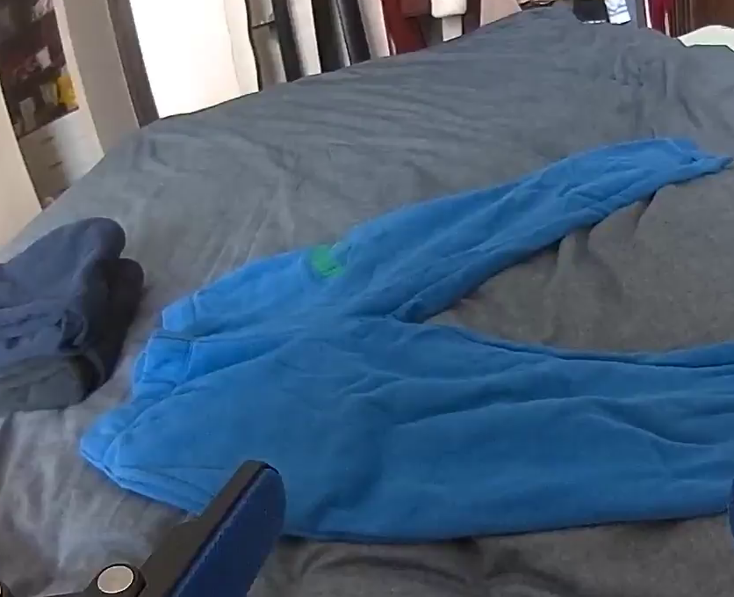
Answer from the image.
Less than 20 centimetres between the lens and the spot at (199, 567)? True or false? True
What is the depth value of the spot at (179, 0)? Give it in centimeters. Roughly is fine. Approximately 177 centimetres.
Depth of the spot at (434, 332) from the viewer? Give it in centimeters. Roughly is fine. 36 centimetres or so.
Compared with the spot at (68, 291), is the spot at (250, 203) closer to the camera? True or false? False
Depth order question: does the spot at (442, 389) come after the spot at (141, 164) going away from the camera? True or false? False
